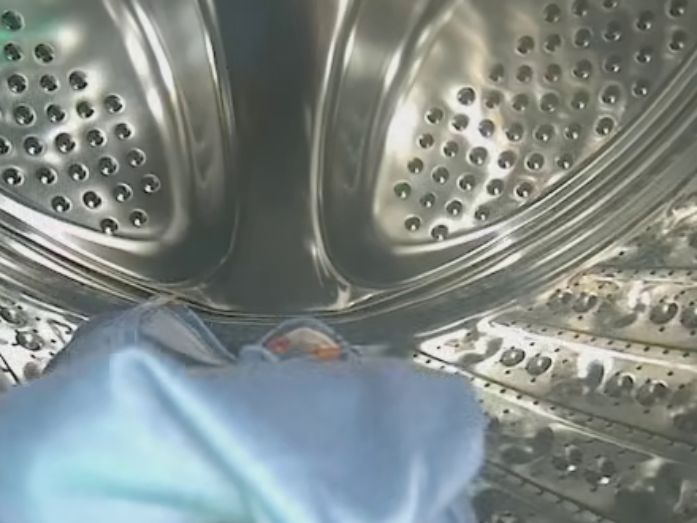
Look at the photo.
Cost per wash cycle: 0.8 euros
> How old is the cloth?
Can't tell from the photo
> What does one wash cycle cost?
One wash cycle costs 0.8 euros.
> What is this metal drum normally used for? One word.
Laundry
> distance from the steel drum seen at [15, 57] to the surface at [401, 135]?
198 millimetres
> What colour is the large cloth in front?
light blue
